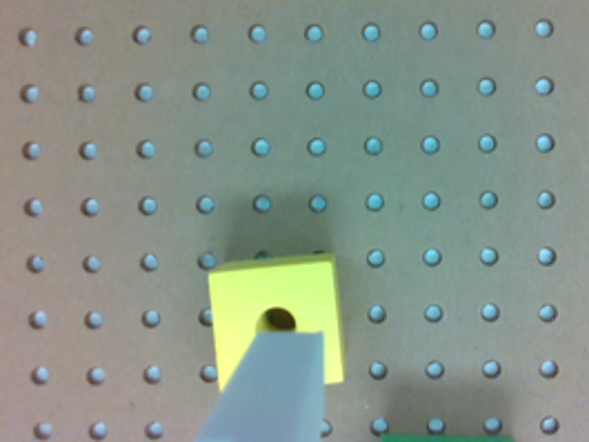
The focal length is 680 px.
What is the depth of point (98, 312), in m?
0.306
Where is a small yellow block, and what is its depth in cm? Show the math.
Location: (265, 294)
Edges: (215, 329), (339, 317)
Span in the image = √((339 - 215)² + (329 - 317)²) = 125 px
Physical span ≈ 5.0 cm
Distance = focal length · physical span / span in the image = 680 · 5.0 / 125 = 27.2 cm
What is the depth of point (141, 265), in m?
0.306
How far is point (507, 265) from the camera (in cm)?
30.4
